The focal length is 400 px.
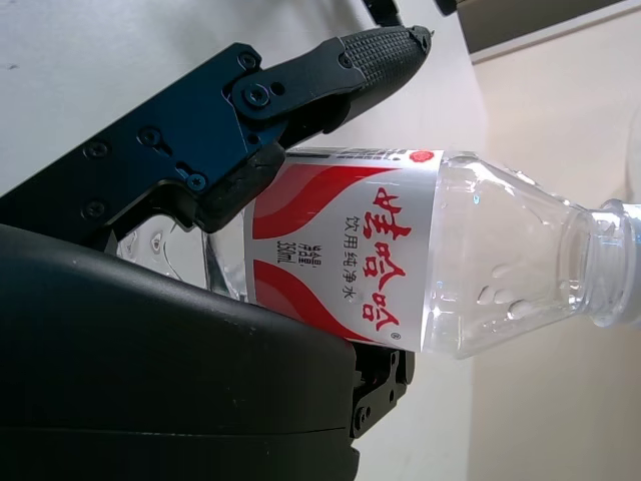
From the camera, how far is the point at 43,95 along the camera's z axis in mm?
148

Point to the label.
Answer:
(345, 258)

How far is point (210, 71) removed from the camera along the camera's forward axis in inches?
3.18

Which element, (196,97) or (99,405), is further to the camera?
(196,97)

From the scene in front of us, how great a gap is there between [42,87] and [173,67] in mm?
67

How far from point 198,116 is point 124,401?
0.053 metres

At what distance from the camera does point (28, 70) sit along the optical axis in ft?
0.474

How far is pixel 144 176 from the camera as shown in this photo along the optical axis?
0.072 m

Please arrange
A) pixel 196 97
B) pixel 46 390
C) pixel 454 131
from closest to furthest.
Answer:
1. pixel 46 390
2. pixel 196 97
3. pixel 454 131

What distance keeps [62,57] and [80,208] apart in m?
0.126

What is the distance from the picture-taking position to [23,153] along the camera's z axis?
0.141 m

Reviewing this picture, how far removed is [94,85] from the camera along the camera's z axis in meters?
0.165

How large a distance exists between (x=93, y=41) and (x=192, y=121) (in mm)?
128

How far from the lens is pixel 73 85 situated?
0.158 metres

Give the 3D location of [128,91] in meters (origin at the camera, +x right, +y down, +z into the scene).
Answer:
(-0.091, -0.068, 0.178)

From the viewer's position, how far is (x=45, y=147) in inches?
5.80

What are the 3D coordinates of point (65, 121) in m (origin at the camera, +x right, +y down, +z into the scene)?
(-0.104, -0.047, 0.154)

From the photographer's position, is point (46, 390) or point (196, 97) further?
point (196, 97)
